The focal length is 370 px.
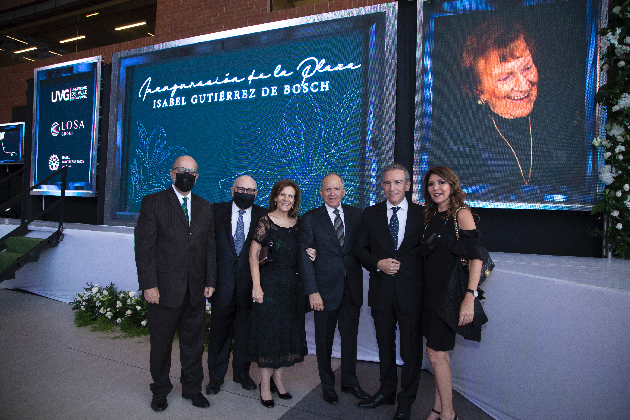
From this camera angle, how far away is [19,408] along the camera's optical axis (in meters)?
2.45

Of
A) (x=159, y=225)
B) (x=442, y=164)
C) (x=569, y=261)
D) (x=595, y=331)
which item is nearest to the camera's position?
(x=595, y=331)

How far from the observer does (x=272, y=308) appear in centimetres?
251

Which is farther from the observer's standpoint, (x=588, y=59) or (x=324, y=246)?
(x=588, y=59)

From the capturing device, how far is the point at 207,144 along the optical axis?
18.0ft

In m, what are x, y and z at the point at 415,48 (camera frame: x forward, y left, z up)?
(4.38, -1.17, 1.89)

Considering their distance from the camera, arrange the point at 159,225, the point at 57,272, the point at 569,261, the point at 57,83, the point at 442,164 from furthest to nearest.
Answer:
the point at 57,83 → the point at 57,272 → the point at 442,164 → the point at 569,261 → the point at 159,225

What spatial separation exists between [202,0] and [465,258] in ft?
19.0

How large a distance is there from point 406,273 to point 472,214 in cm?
54

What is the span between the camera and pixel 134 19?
22.5 feet

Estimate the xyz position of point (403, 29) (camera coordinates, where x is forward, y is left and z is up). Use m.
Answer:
(4.44, -1.05, 2.14)

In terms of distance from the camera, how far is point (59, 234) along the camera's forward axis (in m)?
5.20

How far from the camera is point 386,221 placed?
97.8 inches

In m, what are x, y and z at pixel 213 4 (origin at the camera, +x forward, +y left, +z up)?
(5.76, 1.55, 3.17)

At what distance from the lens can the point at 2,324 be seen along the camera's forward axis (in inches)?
169

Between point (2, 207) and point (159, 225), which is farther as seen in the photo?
point (2, 207)

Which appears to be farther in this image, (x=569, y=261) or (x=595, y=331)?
(x=569, y=261)

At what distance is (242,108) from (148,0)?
11.2ft

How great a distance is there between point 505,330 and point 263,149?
3657mm

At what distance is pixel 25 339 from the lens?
3.81 metres

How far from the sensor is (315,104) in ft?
15.6

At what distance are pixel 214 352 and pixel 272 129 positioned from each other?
3.09 metres

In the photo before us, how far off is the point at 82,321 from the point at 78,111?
4.11 metres
